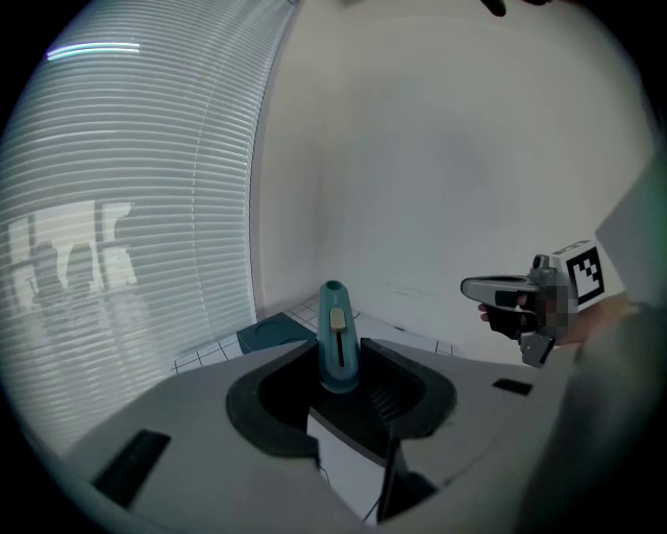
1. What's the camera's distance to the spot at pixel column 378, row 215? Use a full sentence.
The camera sees the spot at pixel column 378, row 215 at a depth of 48.8 cm.
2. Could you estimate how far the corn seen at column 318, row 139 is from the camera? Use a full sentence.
I'd need a view that shows the corn, and this one doesn't.
